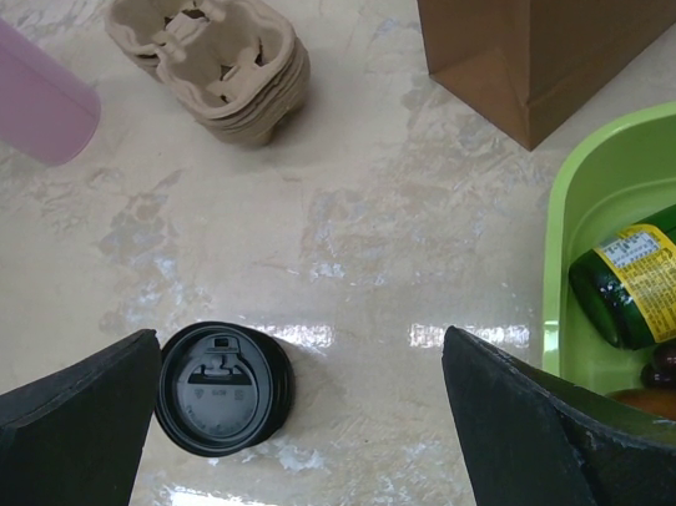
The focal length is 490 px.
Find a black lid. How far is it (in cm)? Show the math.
Position in the image: (226, 388)
Edge pixels: (224, 323), (224, 455)
Span in the image = 455 - 323 = 132 px
Actual span ≈ 9.0 cm
Distance = focal length × actual span / span in the image = 490 × 9.0 / 132 = 33.4 cm
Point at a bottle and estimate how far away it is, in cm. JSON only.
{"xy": [631, 282], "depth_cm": 26.0}
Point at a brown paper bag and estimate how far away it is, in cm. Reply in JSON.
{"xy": [523, 45], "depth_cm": 27.6}
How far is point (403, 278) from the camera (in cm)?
37.5
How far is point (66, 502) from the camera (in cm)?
9.1
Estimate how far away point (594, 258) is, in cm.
28.0
